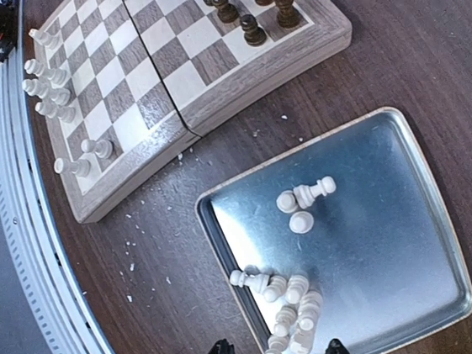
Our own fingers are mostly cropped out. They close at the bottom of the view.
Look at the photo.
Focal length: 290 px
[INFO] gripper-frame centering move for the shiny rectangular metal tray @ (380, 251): right 76 mm; down 27 mm
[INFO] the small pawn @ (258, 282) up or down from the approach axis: down
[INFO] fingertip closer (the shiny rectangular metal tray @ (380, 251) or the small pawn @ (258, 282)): the small pawn
